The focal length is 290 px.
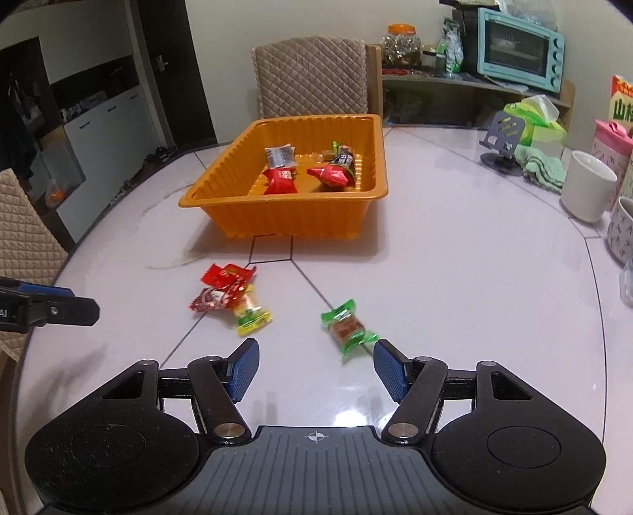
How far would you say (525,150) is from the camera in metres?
0.38

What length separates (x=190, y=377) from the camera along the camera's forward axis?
8.0 cm

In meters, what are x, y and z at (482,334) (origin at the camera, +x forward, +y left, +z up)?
(0.217, -0.139, -0.051)

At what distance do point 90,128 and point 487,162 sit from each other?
256.8cm

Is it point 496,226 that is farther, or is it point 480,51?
point 480,51

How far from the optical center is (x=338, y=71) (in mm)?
927

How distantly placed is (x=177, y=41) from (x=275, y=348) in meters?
3.21

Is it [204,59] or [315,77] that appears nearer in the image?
[315,77]

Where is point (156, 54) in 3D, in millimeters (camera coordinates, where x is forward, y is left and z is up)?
(2052, 1620, 2233)

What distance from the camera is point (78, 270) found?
343 mm

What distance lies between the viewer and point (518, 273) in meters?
0.26

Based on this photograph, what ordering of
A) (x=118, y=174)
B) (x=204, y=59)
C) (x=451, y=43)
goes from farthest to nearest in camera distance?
1. (x=118, y=174)
2. (x=204, y=59)
3. (x=451, y=43)

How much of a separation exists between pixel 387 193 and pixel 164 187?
0.42m

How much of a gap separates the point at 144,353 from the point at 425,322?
0.26 m

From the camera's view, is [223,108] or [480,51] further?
[223,108]

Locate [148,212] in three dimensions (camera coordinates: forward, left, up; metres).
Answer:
(0.421, 0.275, 0.101)

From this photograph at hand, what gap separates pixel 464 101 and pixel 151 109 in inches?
112.11

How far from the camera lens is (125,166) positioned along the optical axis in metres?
2.13

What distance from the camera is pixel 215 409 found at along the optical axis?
6.4cm

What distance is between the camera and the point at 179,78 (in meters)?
2.27

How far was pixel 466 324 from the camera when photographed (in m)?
0.23

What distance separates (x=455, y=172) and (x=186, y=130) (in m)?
3.13

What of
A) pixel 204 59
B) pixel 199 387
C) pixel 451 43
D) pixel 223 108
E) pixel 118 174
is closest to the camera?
pixel 199 387
